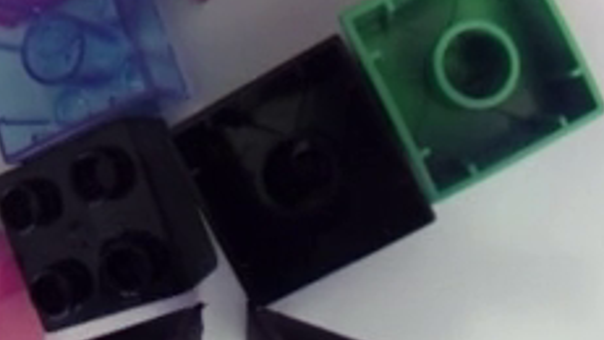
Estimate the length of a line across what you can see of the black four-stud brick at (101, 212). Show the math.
Actual size ≈ 3.1 cm
Edge pixels: (70, 134), (139, 307)
Apparent size = √((139 - 70)² + (307 - 134)²) = 186 px
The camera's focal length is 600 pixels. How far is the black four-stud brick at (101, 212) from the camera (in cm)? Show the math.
Distance from the camera = focal length · actual size / apparent size = 600 · 3.1 / 186 = 10.0 cm
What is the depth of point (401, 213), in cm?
8.8
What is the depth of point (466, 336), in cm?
10.5
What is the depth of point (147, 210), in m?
0.097
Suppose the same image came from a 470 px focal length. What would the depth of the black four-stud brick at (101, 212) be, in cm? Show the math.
Distance from the camera = focal length · actual size / apparent size = 470 · 3.1 / 186 = 7.8 cm
